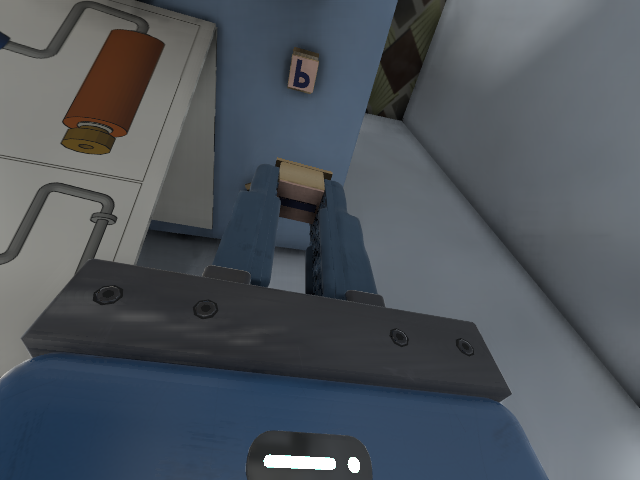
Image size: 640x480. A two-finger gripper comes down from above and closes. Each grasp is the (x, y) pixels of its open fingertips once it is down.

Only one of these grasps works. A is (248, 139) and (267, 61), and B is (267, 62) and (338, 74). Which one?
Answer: B

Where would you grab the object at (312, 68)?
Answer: [[276, 63], [328, 76]]

